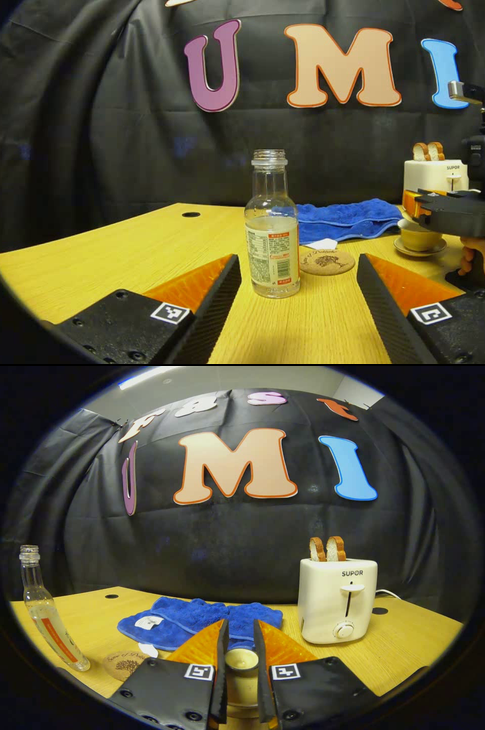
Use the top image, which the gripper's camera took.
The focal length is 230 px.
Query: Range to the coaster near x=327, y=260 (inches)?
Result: ~13.2 inches.
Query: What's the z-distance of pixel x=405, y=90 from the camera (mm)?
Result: ~530 millimetres.
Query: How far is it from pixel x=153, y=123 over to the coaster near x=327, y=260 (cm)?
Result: ~76.9 centimetres.
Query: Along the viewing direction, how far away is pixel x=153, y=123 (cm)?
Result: ~80.0 centimetres.
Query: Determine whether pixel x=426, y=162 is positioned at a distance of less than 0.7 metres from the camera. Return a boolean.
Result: True
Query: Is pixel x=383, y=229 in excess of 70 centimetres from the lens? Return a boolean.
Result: False
